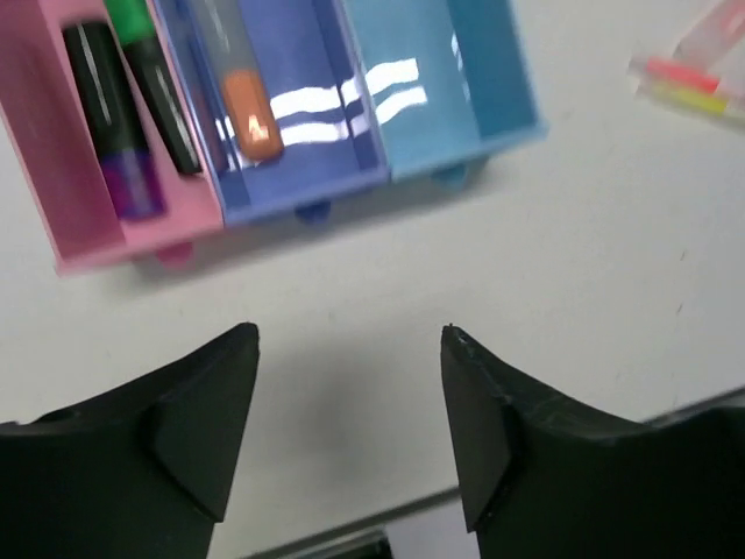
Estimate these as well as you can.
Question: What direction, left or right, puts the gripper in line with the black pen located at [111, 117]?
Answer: Left, no doubt.

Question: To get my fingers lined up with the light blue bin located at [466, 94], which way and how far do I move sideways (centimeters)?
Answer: About 6.4 cm right, I think.

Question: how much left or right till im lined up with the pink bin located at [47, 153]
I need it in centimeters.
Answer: 14.1 cm left, approximately.

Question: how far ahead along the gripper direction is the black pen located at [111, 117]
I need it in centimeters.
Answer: Estimated 13.5 cm.

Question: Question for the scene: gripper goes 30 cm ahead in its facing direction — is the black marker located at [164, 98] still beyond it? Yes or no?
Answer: No.

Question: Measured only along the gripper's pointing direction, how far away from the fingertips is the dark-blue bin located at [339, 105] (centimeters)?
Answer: 16.1 cm from the fingertips.

